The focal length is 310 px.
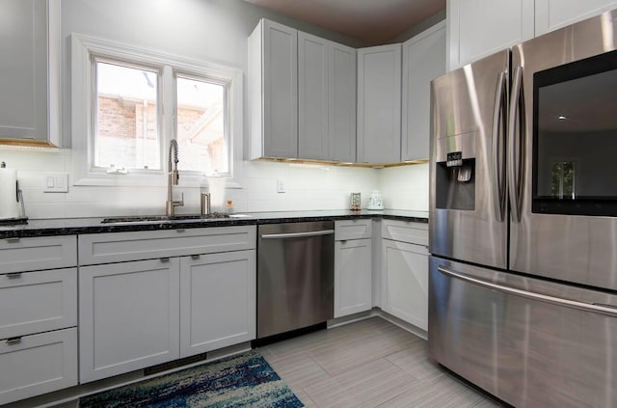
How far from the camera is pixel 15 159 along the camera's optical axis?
6.43ft

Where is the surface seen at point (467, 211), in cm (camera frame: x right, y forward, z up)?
(88, 171, -4)

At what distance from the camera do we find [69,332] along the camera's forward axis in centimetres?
161

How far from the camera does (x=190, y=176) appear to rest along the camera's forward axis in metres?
2.53

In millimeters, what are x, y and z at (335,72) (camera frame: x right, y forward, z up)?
(244, 2830, 1207)

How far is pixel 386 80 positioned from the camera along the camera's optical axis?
2.90 metres

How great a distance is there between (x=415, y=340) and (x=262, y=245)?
1.39m

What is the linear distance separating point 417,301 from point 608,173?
1473 millimetres

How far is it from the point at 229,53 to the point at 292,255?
5.94ft

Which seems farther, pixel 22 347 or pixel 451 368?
pixel 451 368

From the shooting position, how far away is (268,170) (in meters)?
2.85

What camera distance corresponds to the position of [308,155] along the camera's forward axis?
2721 millimetres

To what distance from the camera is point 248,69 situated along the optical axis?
273 cm

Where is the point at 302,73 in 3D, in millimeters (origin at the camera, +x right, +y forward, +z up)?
(-54, 2654, 1124)

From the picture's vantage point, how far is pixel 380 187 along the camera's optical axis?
349cm

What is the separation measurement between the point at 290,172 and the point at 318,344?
153 centimetres

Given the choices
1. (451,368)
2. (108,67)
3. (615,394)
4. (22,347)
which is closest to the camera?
(615,394)

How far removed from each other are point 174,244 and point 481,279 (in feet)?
5.77

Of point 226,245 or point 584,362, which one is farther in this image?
point 226,245

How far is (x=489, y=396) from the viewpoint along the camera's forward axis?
5.56 feet

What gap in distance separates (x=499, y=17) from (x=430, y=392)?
2152mm

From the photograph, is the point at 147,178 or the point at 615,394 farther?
the point at 147,178

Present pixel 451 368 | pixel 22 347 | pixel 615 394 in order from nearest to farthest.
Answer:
pixel 615 394
pixel 22 347
pixel 451 368
